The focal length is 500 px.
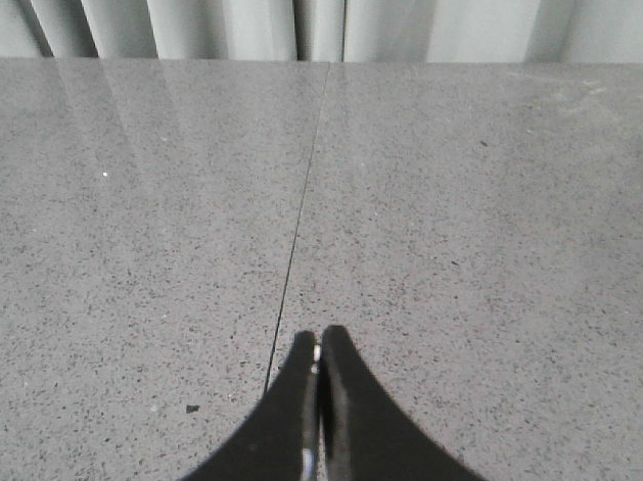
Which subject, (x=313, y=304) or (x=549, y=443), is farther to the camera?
(x=313, y=304)

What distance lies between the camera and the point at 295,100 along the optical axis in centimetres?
57.5

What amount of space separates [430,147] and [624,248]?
0.19 metres

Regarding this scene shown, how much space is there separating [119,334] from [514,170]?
14.15 inches

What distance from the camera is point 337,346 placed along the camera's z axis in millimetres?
102

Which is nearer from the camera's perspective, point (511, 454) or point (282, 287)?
point (511, 454)

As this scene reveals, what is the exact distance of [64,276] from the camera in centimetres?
37.9

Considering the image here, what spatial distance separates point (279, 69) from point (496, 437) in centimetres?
50.3

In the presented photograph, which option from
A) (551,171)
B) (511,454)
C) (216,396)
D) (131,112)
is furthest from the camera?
(131,112)

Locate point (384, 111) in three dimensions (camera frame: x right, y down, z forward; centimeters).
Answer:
(6.9, -14.1, 55.1)

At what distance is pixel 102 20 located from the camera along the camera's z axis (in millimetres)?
669

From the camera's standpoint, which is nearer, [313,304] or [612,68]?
[313,304]

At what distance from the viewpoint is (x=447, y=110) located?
0.55 metres

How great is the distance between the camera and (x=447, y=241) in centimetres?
39.6

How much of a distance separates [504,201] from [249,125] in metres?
0.27

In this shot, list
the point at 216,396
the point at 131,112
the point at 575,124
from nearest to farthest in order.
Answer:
the point at 216,396 → the point at 575,124 → the point at 131,112

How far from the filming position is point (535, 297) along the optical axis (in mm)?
352

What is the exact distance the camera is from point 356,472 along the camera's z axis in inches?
2.49

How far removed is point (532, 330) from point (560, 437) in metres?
0.07

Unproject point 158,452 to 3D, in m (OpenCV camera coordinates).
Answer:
(-0.088, 0.115, 0.278)

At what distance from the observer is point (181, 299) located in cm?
35.8

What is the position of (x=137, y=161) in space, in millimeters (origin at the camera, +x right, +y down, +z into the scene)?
(-179, -77, 490)

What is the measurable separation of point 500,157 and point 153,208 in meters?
0.32
